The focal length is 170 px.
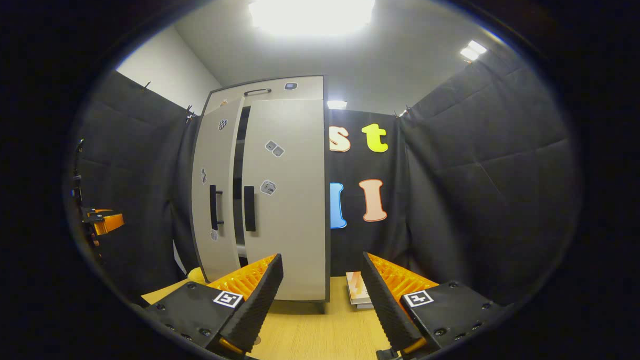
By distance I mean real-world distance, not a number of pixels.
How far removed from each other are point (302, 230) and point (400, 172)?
3.151 feet

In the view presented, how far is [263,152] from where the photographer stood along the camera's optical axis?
0.444m

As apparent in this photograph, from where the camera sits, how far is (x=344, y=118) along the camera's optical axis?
1244 mm

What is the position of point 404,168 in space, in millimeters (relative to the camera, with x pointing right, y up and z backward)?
(625, 104, -1141)

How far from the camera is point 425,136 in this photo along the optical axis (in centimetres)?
93.9

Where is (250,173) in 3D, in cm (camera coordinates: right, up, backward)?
(-19.0, 2.0, -43.1)

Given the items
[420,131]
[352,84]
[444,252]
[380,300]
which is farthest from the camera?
[352,84]

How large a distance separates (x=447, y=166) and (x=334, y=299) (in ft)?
3.294

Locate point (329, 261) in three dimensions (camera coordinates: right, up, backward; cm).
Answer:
(2.9, -28.5, -46.7)

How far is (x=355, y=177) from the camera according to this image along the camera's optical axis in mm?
1091

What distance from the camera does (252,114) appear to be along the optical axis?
457mm

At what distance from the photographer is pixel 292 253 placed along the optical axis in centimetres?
44.4

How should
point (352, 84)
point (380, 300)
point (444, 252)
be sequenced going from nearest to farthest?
point (380, 300), point (444, 252), point (352, 84)

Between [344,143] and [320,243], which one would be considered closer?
[320,243]

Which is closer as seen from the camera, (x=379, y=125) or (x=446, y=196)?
(x=446, y=196)

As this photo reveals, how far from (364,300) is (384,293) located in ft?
2.179

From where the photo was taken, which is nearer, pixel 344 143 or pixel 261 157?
pixel 261 157

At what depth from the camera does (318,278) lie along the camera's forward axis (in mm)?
453

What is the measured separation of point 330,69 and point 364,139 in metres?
1.133

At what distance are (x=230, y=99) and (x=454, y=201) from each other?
1.216 meters

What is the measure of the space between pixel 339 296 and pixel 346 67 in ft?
7.282

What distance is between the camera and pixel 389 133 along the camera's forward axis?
123.1cm

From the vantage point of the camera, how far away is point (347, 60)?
52.10 inches
